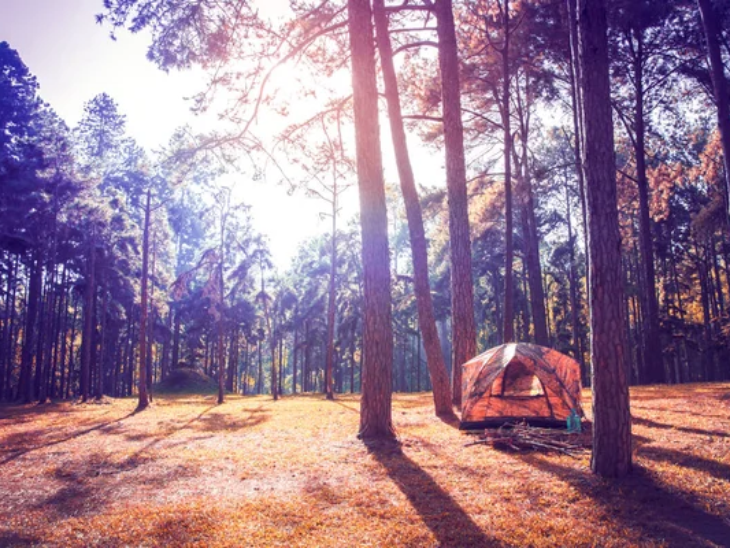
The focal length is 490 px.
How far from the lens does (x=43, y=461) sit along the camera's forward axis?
30.3 feet

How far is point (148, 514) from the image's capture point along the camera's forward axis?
527cm

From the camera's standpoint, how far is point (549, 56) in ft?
50.9

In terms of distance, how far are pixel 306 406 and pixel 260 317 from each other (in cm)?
2631

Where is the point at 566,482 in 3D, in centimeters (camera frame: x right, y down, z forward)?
(225, 233, 541)

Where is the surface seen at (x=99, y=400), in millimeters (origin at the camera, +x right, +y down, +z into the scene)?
(-13666, 6529, 25760)

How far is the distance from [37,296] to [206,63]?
20536mm

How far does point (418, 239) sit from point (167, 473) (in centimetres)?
740

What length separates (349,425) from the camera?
11.7m

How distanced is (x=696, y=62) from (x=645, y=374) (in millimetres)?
12026

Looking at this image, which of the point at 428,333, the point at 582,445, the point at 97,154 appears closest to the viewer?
the point at 582,445

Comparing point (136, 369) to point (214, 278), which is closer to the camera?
point (214, 278)

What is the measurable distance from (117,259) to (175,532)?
94.1 feet

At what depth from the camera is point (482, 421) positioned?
9.28 m

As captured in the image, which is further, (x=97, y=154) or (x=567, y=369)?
(x=97, y=154)

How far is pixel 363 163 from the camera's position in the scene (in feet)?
30.4

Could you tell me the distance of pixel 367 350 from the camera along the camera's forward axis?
8.78m

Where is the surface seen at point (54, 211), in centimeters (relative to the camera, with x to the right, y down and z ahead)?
(-1464, -294, 2365)

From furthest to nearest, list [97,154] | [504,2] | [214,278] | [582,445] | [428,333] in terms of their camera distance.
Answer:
[97,154]
[214,278]
[504,2]
[428,333]
[582,445]

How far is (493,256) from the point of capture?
3577 centimetres

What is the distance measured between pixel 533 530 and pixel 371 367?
4751 millimetres

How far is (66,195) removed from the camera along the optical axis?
78.3 ft

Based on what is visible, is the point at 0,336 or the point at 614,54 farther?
the point at 0,336
